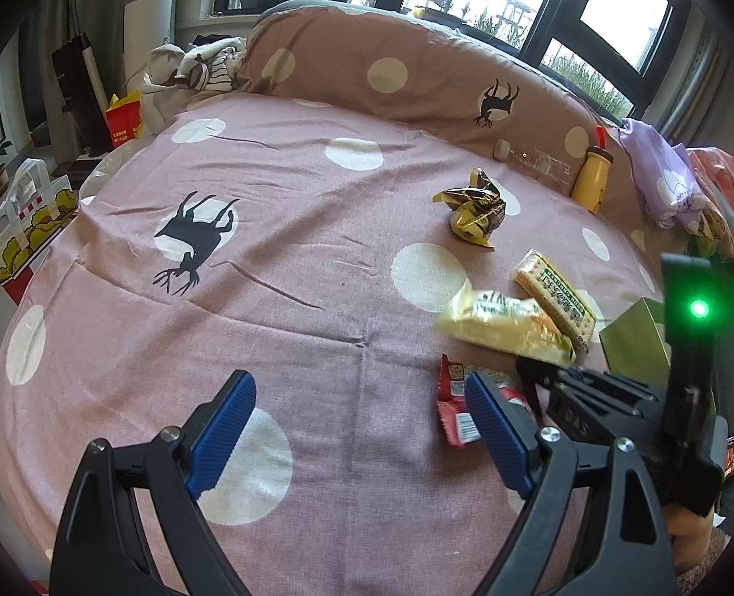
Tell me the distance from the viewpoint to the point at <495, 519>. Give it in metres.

~0.131 m

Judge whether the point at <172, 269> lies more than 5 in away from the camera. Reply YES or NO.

YES

